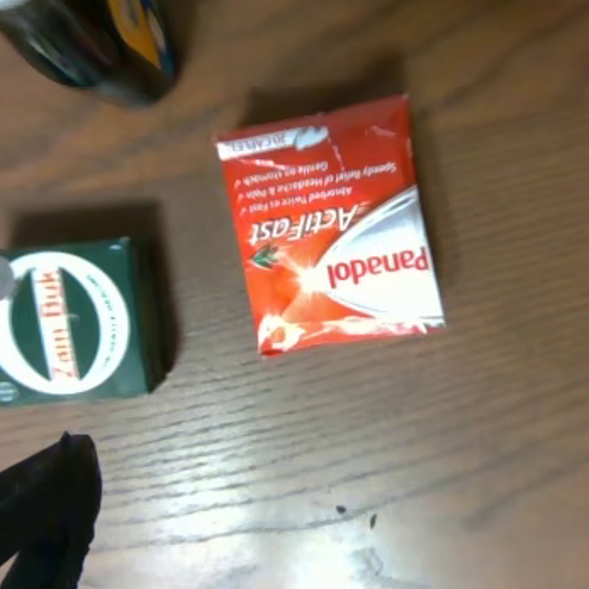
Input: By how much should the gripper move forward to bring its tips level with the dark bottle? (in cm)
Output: 9.6
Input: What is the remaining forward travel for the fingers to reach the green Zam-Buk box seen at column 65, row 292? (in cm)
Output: 11.5
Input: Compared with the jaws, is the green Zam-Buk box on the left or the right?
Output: left
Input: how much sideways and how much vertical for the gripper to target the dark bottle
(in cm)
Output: 7.8 left, then 7.3 up
